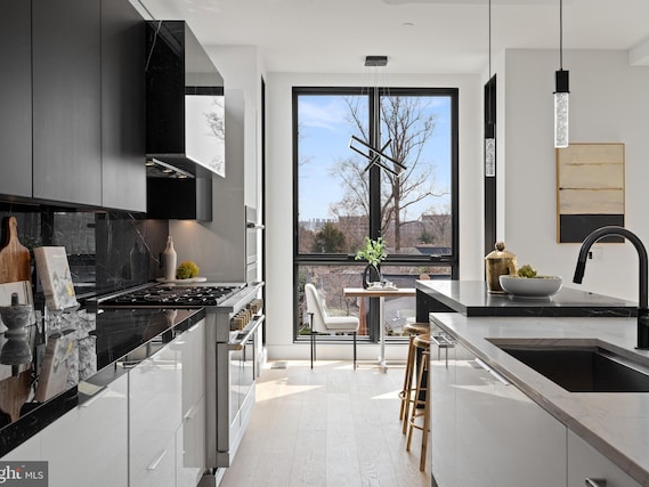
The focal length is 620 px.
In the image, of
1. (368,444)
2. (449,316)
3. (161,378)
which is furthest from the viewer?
(368,444)

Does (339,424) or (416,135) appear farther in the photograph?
(416,135)

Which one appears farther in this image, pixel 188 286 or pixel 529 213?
pixel 529 213

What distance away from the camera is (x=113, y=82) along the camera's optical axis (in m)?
2.47

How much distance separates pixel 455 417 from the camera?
2.35 meters

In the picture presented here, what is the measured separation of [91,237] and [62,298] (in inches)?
25.1

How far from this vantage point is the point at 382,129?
6.41m

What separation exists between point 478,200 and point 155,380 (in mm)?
4841

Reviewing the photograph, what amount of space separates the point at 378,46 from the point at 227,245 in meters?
2.26

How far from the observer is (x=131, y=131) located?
2701 mm

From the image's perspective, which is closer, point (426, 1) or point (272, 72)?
point (426, 1)

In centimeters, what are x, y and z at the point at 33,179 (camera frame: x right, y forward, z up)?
(-84, 180, 18)

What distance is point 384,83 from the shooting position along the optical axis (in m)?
6.33

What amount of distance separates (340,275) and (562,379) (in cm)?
440

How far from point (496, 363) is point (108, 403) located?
1048 mm

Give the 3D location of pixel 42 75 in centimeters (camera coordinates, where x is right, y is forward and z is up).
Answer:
(-84, 185, 50)

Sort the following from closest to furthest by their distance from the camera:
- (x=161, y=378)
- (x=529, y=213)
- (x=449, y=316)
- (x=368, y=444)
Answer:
1. (x=161, y=378)
2. (x=449, y=316)
3. (x=368, y=444)
4. (x=529, y=213)

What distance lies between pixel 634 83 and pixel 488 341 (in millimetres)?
4425

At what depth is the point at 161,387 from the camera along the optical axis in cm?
214

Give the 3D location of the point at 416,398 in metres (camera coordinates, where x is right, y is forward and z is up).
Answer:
(0.57, 3.81, -0.96)

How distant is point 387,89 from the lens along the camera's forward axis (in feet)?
21.0

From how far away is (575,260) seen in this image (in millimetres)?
5481

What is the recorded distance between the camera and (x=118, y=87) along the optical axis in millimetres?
2523
